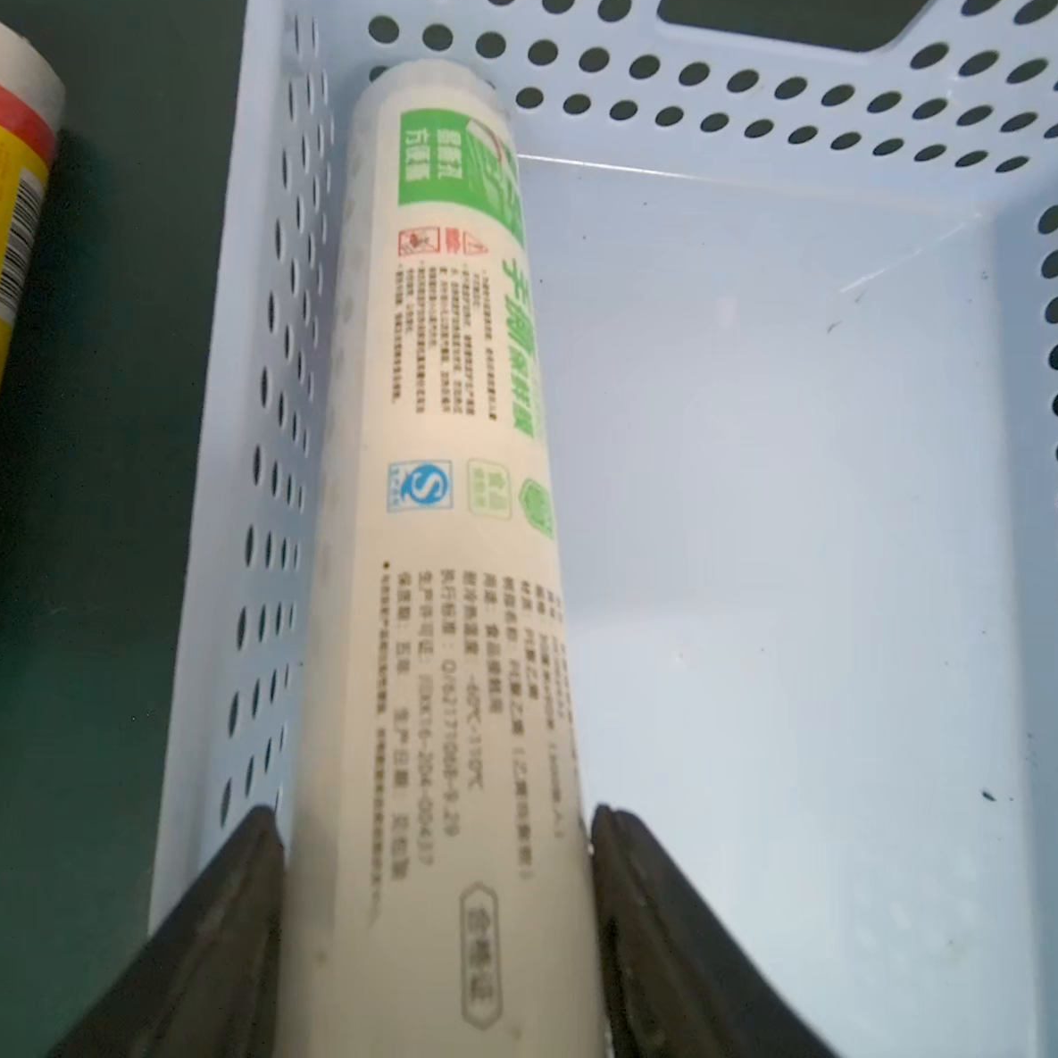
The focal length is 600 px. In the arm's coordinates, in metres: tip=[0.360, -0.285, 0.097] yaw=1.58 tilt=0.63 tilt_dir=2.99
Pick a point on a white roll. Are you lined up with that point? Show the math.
White roll: at (439, 933)
Spot straight below the gripper: (447, 847)
Error right in the picture ~ -0.004 m
Error up in the picture ~ -0.002 m
Picture right, in the arm's axes = (cos(yaw), sin(yaw)) = (cos(1.58), sin(1.58)) = (-0.009, 1.000)
Picture up, in the arm's axes = (-sin(yaw), cos(yaw)) = (-1.000, -0.009)
Move = error right * picture right + error up * picture up = -0.004 * (-0.009, 1.000) + (-0.002) * (-1.000, -0.009) = (0.002, -0.004) m
Goal = tip + move = (0.360, -0.285) + (0.002, -0.004) = (0.362, -0.289) m
Length of the move = sqrt(0.002**2 + (-0.004)**2) = 0.004 m
Lined up (within 0.02 m)? 0.004 < 0.02, so yes
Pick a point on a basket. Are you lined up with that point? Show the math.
Basket: at (921, 308)
Spot straight below the gripper: (447, 847)
Error right in the picture ~ 0.167 m
Error up in the picture ~ 0.126 m
Picture right, in the arm's axes = (cos(yaw), sin(yaw)) = (cos(1.58), sin(1.58)) = (-0.009, 1.000)
Picture up, in the arm's axes = (-sin(yaw), cos(yaw)) = (-1.000, -0.009)
Move = error right * picture right + error up * picture up = 0.167 * (-0.009, 1.000) + 0.126 * (-1.000, -0.009) = (-0.128, 0.166) m
Goal = tip + move = (0.360, -0.285) + (-0.128, 0.166) = (0.232, -0.119) m
Length of the move = sqrt((-0.128)**2 + 0.166**2) = 0.210 m
Lined up (within 0.02 m)? 0.210 >= 0.02, so no
